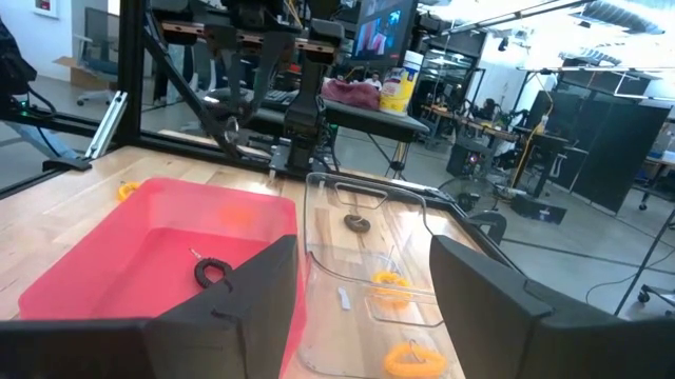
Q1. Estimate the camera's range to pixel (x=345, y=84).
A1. 1.18 m

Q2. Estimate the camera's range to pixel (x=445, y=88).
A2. 4.93 m

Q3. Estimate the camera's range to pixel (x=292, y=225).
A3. 0.42 m

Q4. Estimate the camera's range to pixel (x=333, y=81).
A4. 1.18 m

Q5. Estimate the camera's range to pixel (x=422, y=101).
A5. 4.99 m

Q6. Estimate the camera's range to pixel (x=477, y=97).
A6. 4.90 m

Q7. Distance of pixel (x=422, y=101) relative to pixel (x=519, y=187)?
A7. 1.79 m

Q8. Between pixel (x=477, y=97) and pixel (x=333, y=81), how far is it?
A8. 4.34 m

